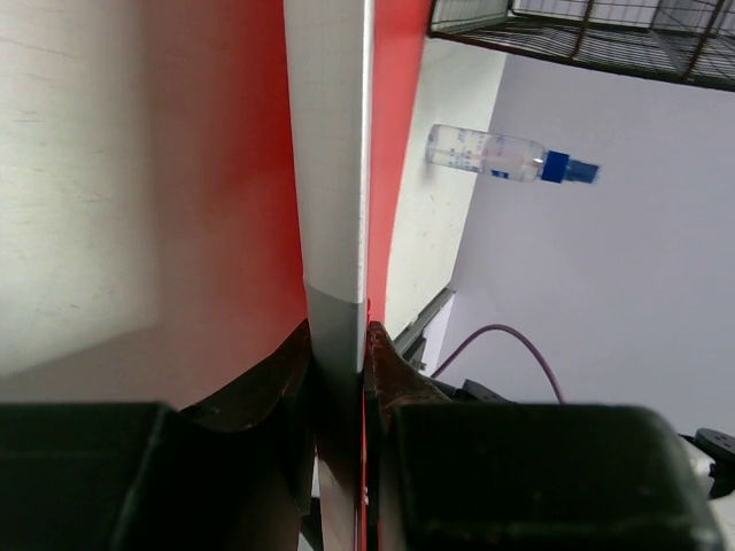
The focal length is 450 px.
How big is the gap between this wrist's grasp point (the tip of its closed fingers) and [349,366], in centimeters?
4.2

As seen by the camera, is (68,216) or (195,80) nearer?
(68,216)

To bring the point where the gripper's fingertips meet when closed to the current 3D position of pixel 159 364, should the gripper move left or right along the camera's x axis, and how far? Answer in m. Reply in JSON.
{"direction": "left", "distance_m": 0.060}

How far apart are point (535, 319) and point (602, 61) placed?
19.95 inches

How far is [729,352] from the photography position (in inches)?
23.96

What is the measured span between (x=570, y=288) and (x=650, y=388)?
7.36 inches

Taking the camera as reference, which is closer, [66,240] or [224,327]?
[66,240]

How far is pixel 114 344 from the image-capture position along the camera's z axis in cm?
12.8

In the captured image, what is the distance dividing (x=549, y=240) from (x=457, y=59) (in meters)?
0.370

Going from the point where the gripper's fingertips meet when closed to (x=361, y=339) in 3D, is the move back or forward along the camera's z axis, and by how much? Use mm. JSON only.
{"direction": "back", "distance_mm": 44}

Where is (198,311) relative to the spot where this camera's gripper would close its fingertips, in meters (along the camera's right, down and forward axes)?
(-0.051, -0.006, 0.009)

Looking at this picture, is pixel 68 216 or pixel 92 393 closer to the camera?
pixel 68 216

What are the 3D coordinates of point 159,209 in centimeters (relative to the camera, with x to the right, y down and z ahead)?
(-5.7, -2.0, 12.9)

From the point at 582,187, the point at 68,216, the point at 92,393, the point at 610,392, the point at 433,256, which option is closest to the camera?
the point at 68,216

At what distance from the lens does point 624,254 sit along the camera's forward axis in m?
0.631

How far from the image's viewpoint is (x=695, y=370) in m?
0.629

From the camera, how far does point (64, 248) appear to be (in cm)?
10.6

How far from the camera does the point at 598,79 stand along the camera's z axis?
590 millimetres

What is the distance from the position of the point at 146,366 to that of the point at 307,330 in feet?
0.182

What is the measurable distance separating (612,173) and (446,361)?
14.89 inches

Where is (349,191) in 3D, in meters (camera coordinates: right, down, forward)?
(-0.002, -0.017, 0.089)

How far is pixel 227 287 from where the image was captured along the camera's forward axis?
17.0 centimetres

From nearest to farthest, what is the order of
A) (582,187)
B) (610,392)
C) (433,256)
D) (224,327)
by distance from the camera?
1. (224,327)
2. (433,256)
3. (582,187)
4. (610,392)

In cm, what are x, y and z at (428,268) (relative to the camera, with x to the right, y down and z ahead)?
(7.9, -1.3, 51.1)

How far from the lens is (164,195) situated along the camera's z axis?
0.425 feet

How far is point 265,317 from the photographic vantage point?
20.3 cm

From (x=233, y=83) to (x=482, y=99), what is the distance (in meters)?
0.441
